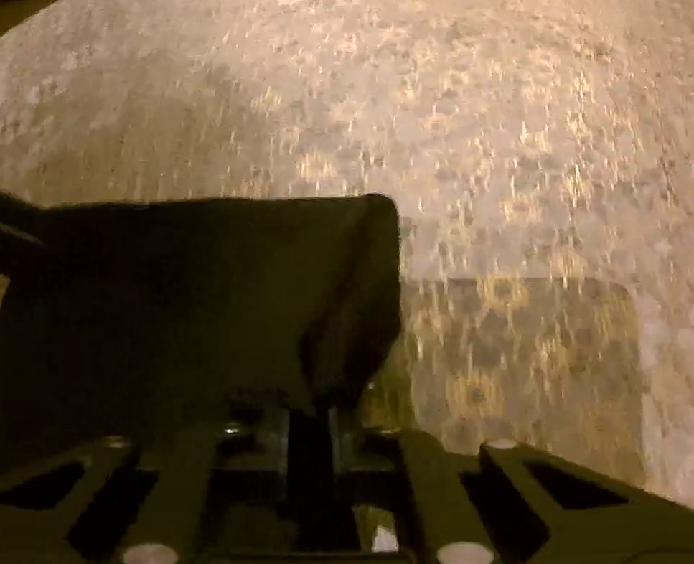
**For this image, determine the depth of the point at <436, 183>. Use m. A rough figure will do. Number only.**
0.24

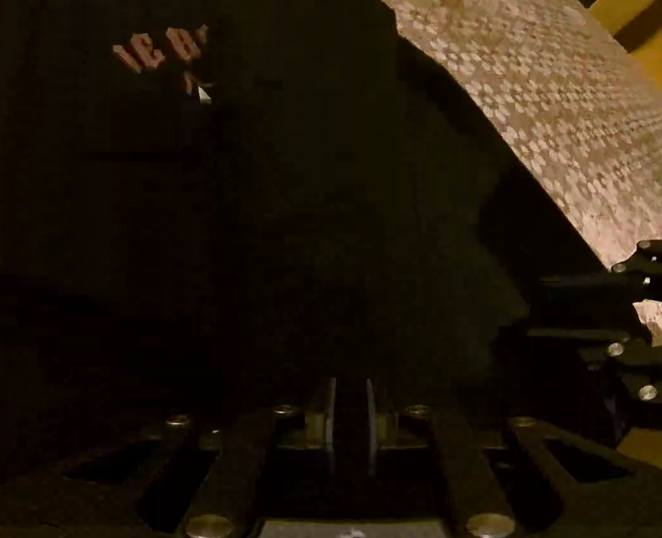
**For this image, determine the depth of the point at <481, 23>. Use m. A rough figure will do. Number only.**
0.38

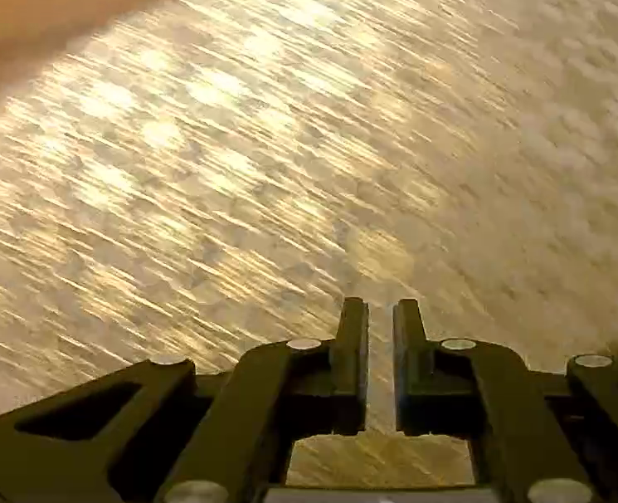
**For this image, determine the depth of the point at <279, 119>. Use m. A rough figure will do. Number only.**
0.24

